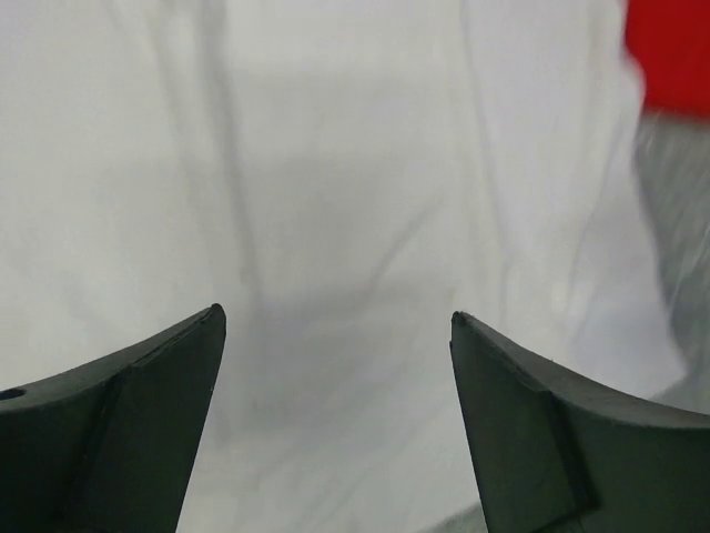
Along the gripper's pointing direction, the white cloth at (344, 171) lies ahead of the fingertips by 15 cm.
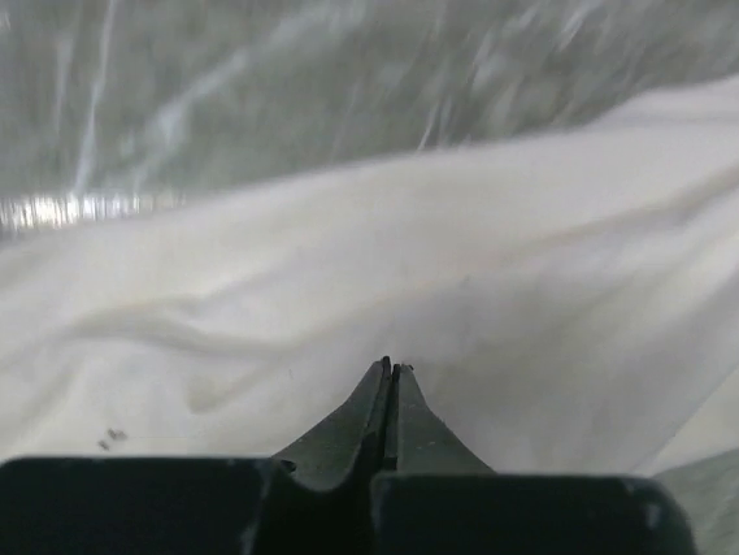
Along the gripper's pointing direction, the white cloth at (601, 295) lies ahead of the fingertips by 7 cm.
